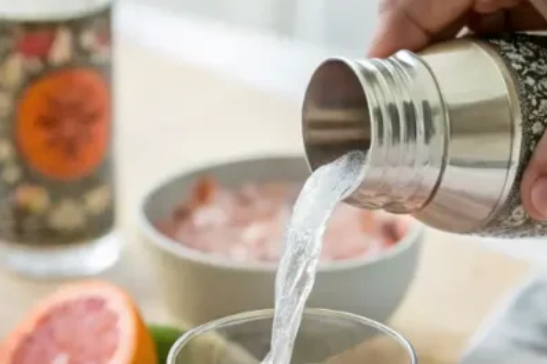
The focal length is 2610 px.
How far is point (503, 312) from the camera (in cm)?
113.7
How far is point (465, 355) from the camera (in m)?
1.101
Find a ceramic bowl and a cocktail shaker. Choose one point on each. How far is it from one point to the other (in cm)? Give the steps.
Ceramic bowl: at (255, 279), depth ≈ 106.9 cm
Cocktail shaker: at (509, 106), depth ≈ 88.1 cm
Offset in the image plane ≈ 9.9 cm
Depth offset = 106.9 − 88.1 = 18.8 cm
Straight-line distance = √(offset in the image plane² + depth offset²) = √(9.9² + 18.8²) = 21.2 cm
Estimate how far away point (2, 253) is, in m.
1.206
